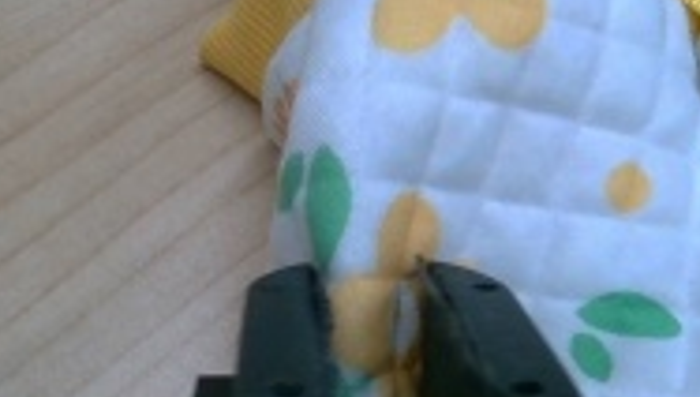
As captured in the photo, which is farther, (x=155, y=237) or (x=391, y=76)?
(x=155, y=237)

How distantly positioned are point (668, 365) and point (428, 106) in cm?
4.6

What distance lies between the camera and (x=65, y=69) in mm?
152

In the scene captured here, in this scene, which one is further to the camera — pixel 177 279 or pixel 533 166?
pixel 177 279

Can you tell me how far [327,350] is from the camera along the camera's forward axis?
89mm

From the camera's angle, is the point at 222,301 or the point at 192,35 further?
the point at 192,35

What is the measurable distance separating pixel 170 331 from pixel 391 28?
0.198 feet

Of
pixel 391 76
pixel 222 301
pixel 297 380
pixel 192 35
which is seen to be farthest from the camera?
pixel 192 35

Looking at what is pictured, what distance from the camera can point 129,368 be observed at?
0.126 m

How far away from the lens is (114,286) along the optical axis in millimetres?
132

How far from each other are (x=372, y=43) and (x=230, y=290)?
53 mm

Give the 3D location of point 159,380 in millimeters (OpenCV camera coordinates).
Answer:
(-31, 29, 126)

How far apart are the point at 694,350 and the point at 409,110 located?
0.049 m

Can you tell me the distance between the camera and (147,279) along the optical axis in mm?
134

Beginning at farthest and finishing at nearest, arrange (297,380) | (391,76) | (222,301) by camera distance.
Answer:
(222,301), (391,76), (297,380)

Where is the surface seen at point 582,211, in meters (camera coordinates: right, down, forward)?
(0.032, 0.002, 0.116)

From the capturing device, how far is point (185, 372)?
0.127 m

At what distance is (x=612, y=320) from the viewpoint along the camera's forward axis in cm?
10.9

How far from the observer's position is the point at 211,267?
5.43 inches

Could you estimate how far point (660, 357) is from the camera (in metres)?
0.108

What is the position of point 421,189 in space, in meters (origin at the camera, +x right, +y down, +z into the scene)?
(0.009, -0.001, 0.103)

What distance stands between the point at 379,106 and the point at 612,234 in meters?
0.040

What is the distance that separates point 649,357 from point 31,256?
0.314 feet
